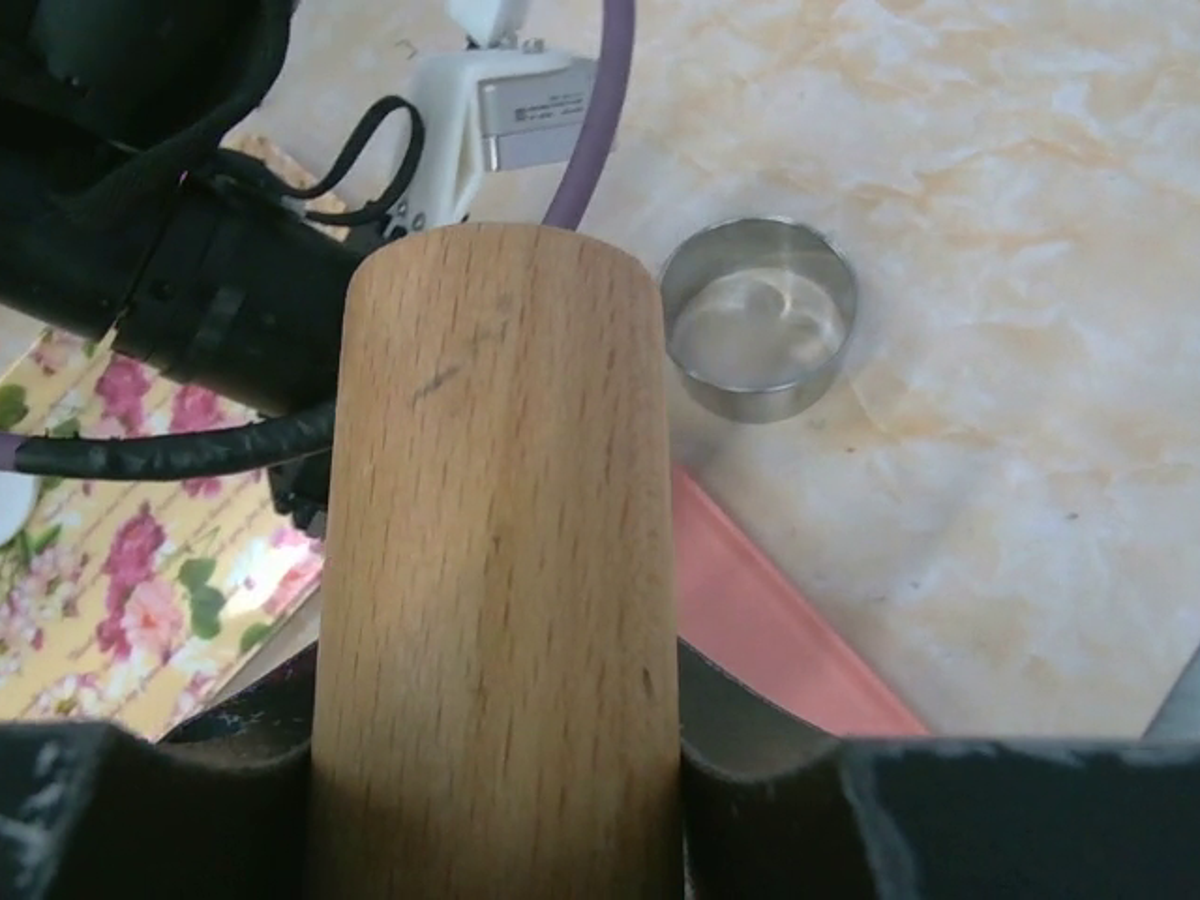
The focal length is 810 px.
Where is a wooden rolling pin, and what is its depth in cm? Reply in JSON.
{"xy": [494, 749], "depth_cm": 6.6}
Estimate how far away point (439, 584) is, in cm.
7.0
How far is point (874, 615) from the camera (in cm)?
27.5
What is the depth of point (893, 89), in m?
0.329
